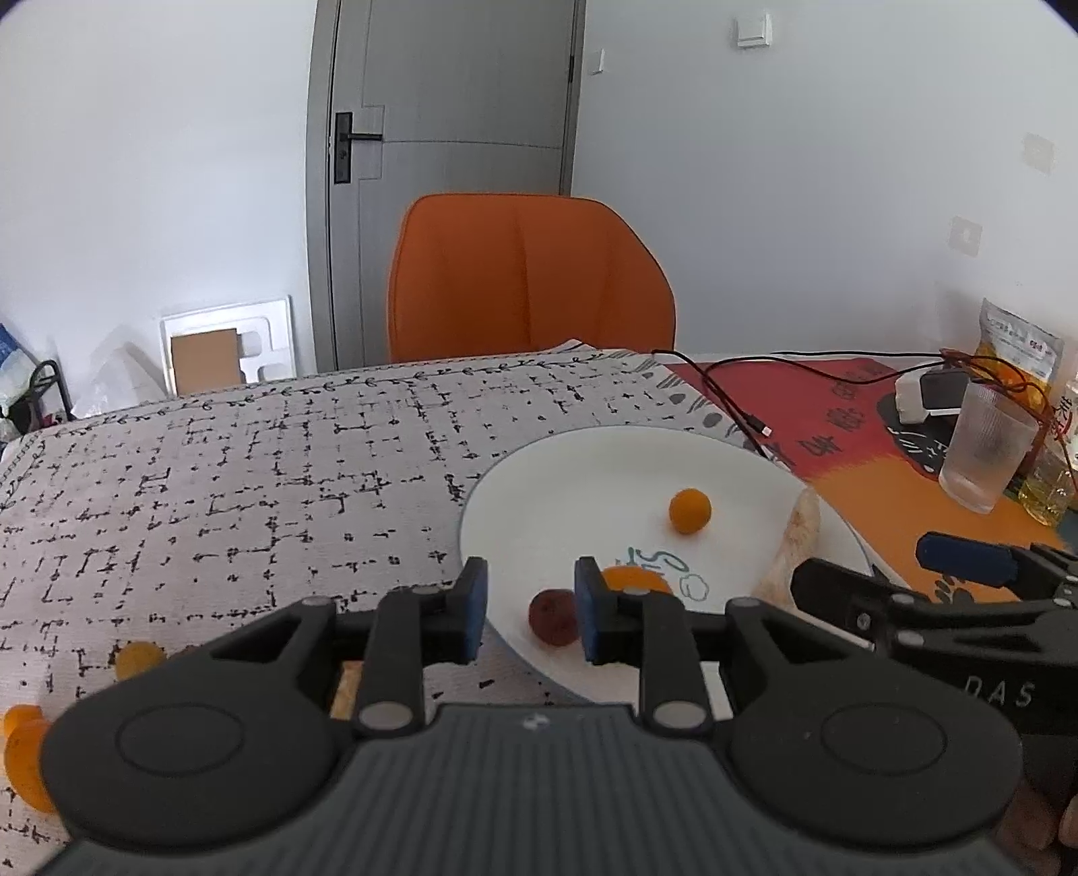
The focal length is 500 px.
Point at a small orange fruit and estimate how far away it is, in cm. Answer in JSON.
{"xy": [690, 509], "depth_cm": 26.6}
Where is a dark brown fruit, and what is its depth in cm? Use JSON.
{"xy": [552, 612], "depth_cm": 18.8}
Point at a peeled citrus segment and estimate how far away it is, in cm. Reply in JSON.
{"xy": [136, 658], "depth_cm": 14.7}
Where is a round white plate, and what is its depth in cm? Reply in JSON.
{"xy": [566, 497], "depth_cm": 27.4}
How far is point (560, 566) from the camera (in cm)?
24.2
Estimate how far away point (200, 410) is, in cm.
36.5
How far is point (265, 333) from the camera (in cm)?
142.0
